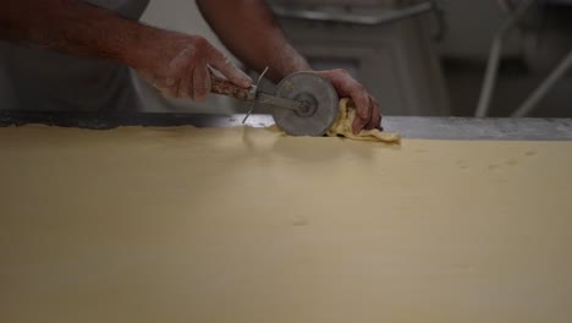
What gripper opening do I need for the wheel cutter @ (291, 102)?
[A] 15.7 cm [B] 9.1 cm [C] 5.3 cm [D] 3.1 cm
B
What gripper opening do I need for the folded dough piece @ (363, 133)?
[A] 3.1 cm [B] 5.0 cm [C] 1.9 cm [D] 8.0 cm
B
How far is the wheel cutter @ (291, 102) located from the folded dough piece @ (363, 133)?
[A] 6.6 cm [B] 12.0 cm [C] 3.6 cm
B
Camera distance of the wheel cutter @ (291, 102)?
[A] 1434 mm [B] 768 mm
A
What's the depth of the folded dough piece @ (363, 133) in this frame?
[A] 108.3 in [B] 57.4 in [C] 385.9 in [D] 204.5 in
B
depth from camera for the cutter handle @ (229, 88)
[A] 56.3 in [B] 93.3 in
A
